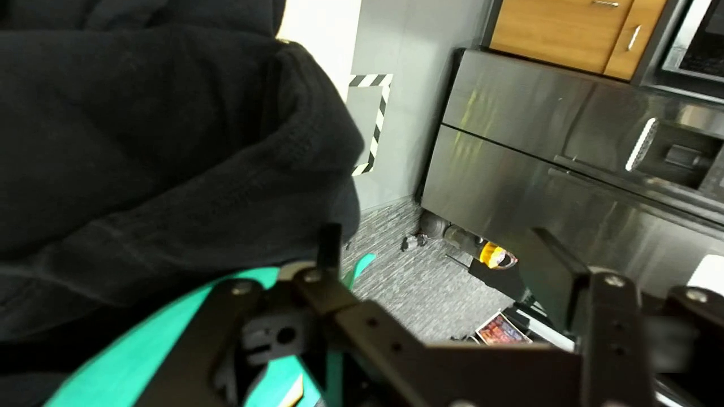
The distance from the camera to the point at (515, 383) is 3.3 in.
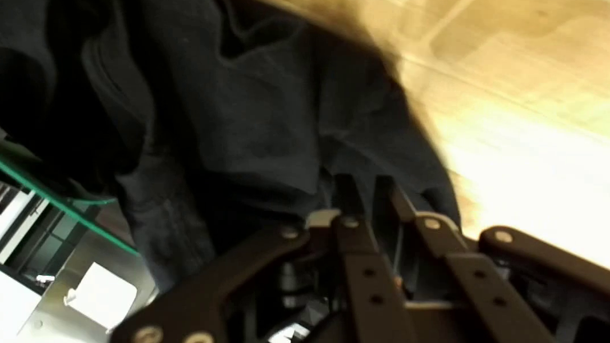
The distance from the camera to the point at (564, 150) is 7.0 in.
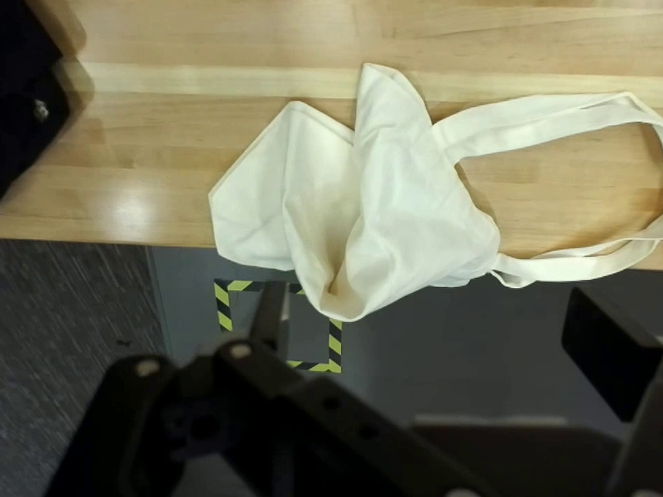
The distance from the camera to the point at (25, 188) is 21.4 in.
